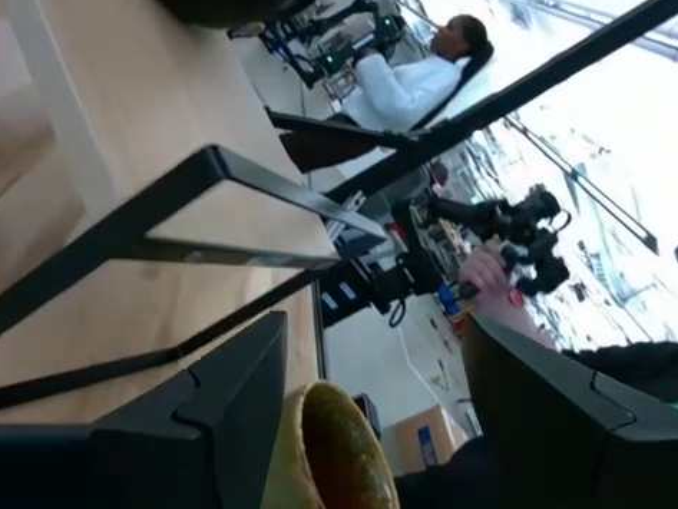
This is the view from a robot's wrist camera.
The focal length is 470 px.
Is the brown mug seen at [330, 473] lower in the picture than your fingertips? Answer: yes
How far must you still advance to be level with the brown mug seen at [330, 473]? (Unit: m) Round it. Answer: 0.13 m
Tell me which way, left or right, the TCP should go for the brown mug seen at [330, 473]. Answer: left
